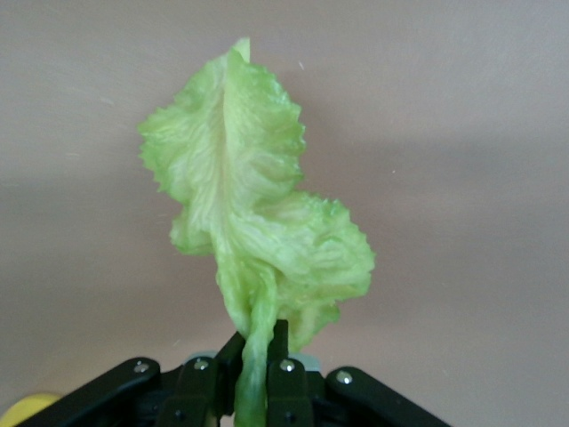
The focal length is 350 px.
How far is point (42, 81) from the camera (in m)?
0.193
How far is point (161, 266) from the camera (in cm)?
22.5
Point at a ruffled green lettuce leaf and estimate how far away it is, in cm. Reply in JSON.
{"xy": [222, 149], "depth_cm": 13.2}
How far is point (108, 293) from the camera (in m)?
0.230
